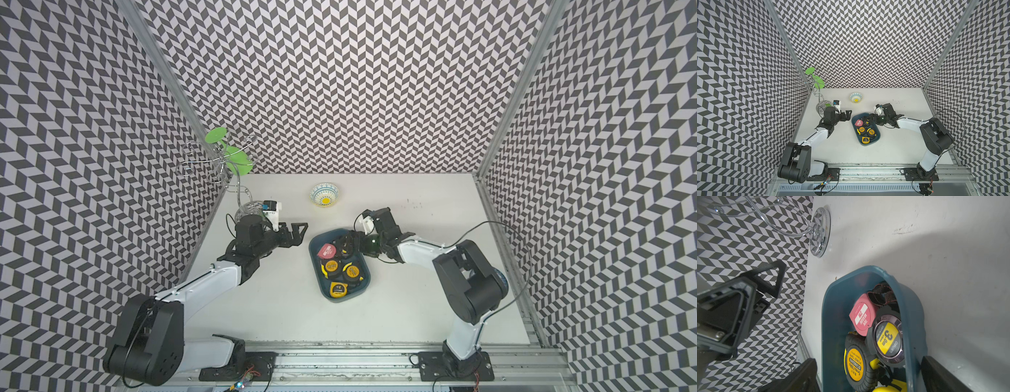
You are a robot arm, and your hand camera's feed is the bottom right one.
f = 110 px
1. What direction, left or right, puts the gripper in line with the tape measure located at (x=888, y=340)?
Right.
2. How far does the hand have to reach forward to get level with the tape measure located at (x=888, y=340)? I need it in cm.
Roughly 2.9 centimeters.
